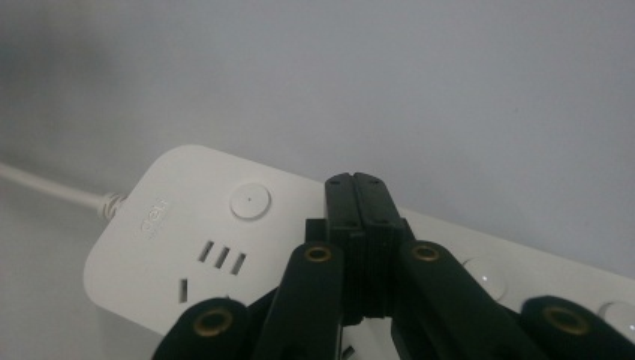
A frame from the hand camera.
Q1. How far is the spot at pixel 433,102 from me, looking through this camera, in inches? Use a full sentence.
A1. The camera's distance to the spot at pixel 433,102 comes out to 7.2 inches.

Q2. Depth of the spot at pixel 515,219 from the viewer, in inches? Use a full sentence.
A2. The camera sees the spot at pixel 515,219 at a depth of 5.9 inches.

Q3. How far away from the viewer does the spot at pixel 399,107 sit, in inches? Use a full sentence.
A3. Seen from the camera, the spot at pixel 399,107 lies at a depth of 7.2 inches.

